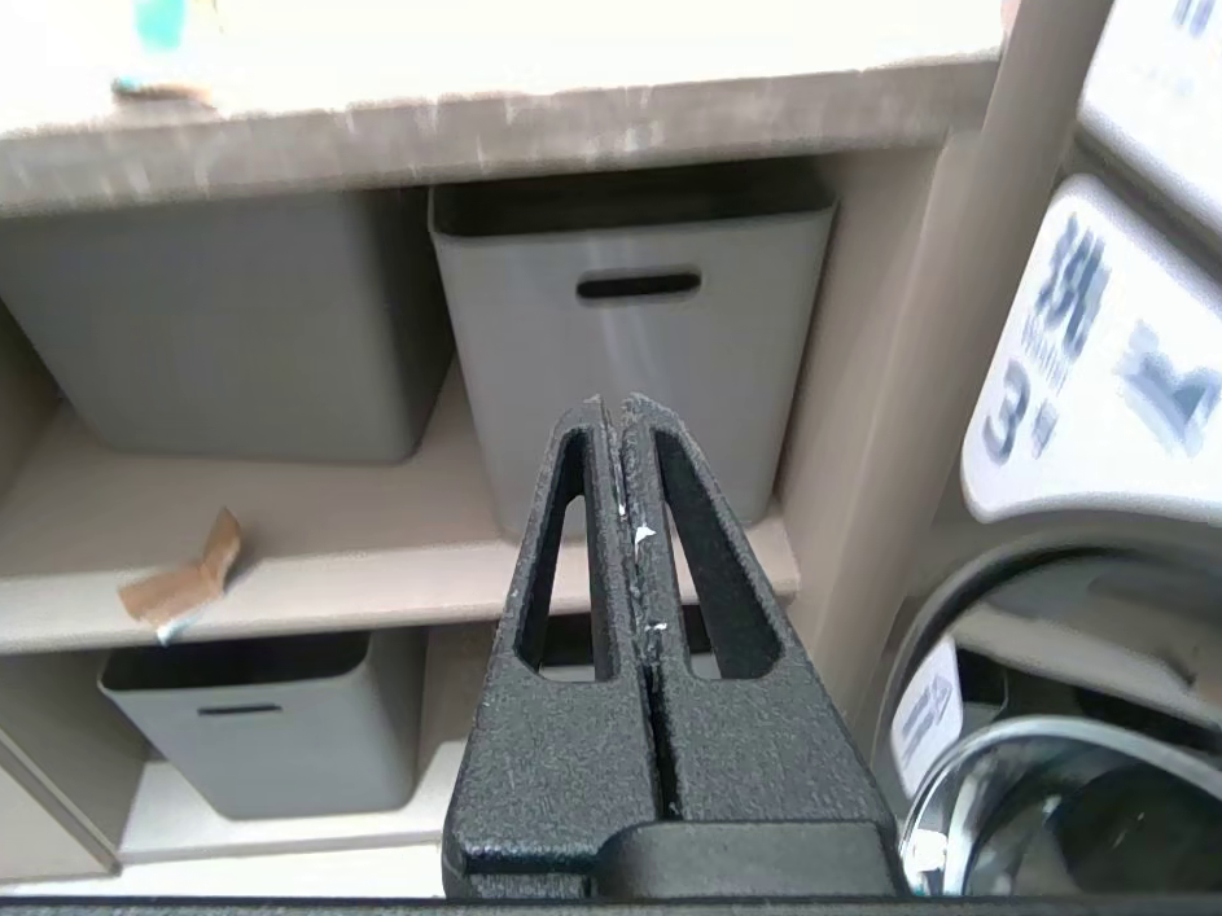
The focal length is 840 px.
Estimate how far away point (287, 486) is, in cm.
78.8
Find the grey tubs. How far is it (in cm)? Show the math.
Position in the image: (638, 340)
Endpoints: (461, 364), (806, 336)
Size in pixels = √((806 − 461)² + (364 − 336)²) = 346 px
Physical size ≈ 23.4 cm
Depth = focal length × physical size ÷ size in pixels = 840 × 23.4 ÷ 346 = 56.8 cm
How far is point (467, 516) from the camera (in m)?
0.749
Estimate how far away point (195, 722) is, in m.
0.792
